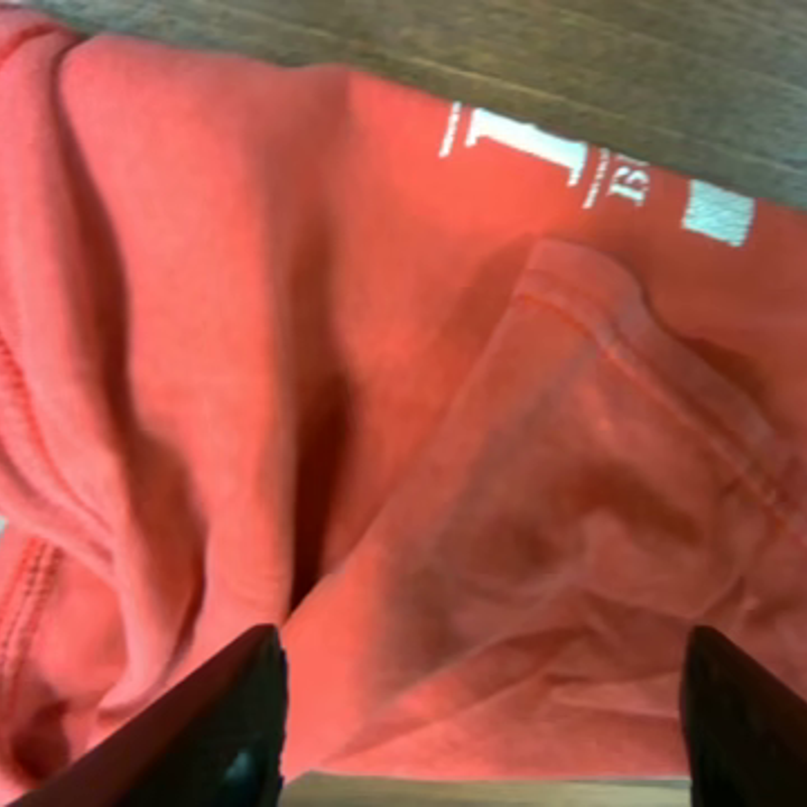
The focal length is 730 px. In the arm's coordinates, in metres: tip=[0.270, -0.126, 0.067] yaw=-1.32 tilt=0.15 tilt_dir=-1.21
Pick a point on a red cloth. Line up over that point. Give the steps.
Red cloth: pixel (440, 393)
Going straight down, the gripper lands at: (443, 453)
Offset right in the picture ~ 0.000 m
Offset up in the picture ~ 0.008 m
Picture right, in the arm's axes = (cos(yaw), sin(yaw)) = (cos(-1.32), sin(-1.32)) = (0.248, -0.969)
Picture up, in the arm's axes = (-sin(yaw), cos(yaw)) = (0.969, 0.248)
Move = offset right * picture right + offset up * picture up = 0.000 * (0.248, -0.969) + 0.008 * (0.969, 0.248) = (0.008, 0.002) m
New position = tip + move = (0.270, -0.126) + (0.008, 0.002) = (0.278, -0.124) m
Length of the move = sqrt(0.008**2 + 0.002**2) = 0.008 m
Lined up before moving (within 0.02 m)? 0.008 < 0.02, so yes
